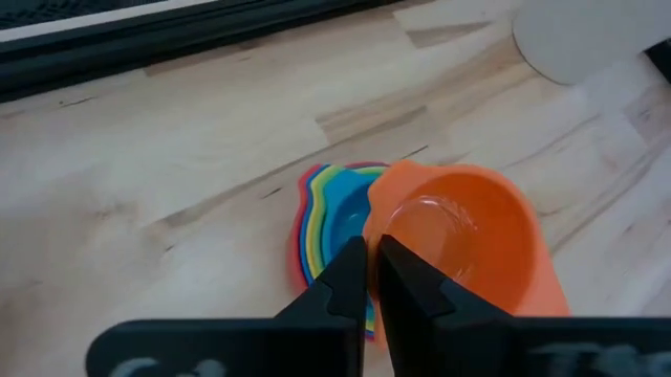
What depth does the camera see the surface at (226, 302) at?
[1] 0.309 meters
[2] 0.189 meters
[2]
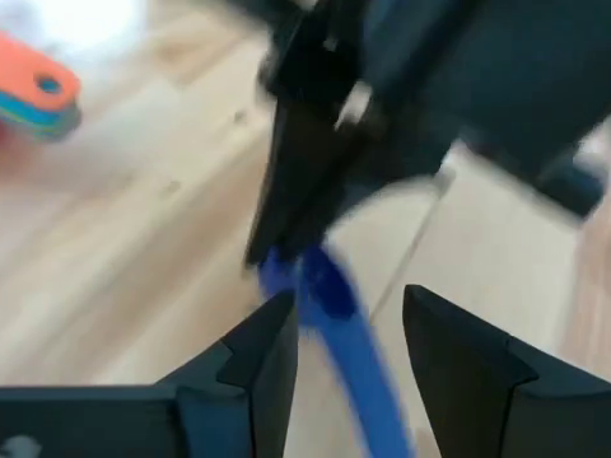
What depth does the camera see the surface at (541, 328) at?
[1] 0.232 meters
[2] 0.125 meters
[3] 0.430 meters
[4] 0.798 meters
[1]
